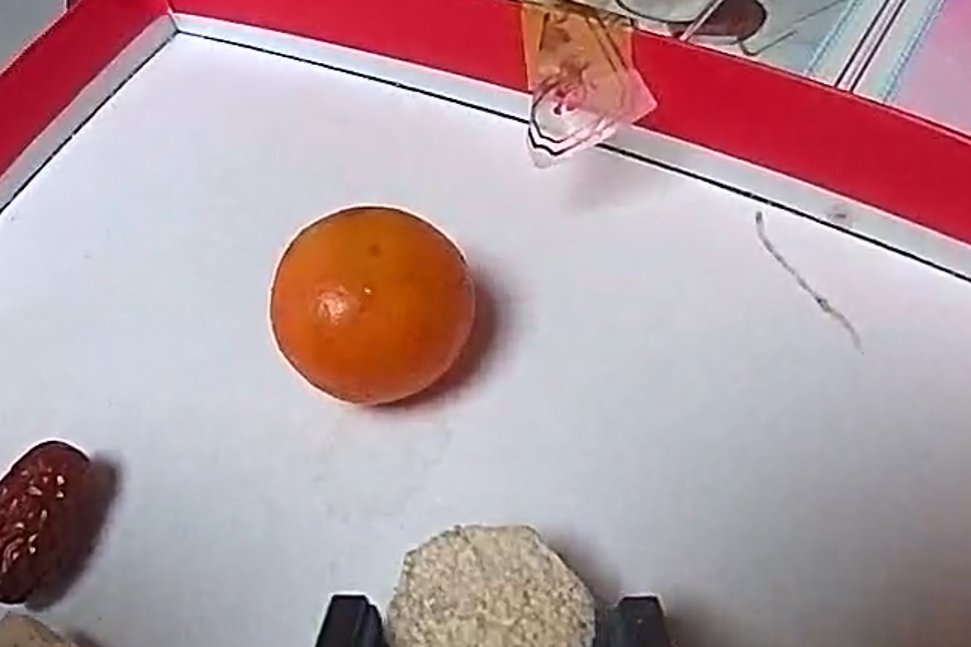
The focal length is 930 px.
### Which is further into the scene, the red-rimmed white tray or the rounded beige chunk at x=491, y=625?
the red-rimmed white tray

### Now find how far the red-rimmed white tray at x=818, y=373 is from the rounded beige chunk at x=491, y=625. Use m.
0.070 meters

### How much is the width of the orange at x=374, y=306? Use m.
0.032 meters

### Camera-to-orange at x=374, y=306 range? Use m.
0.141 meters

